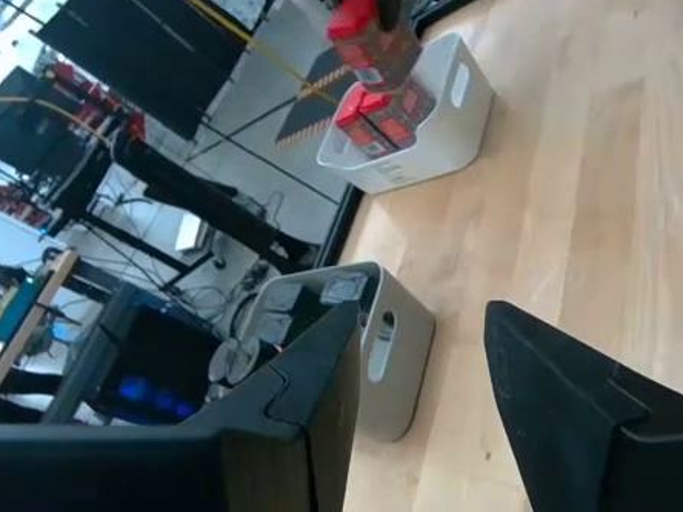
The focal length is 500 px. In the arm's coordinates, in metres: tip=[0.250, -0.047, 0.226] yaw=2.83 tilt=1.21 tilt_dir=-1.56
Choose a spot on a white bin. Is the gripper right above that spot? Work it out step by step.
White bin: pixel (453, 97)
Where the gripper would land: below the image
Error right in the image: about -0.065 m
Error up in the image: about 0.396 m
Image right, in the arm's axes = (cos(yaw), sin(yaw)) = (cos(2.83), sin(2.83)) = (-0.952, 0.307)
Image up, in the arm's axes = (-sin(yaw), cos(yaw)) = (-0.307, -0.952)
Move = error right * image right + error up * image up = -0.065 * (-0.952, 0.307) + 0.396 * (-0.307, -0.952) = (-0.060, -0.397) m
Goal = tip + move = (0.250, -0.047) + (-0.060, -0.397) = (0.190, -0.444) m
Length of the move = sqrt((-0.060)^2 + (-0.397)^2) = 0.402 m
Lined up (within 0.02 m)? 0.402 >= 0.02, so no
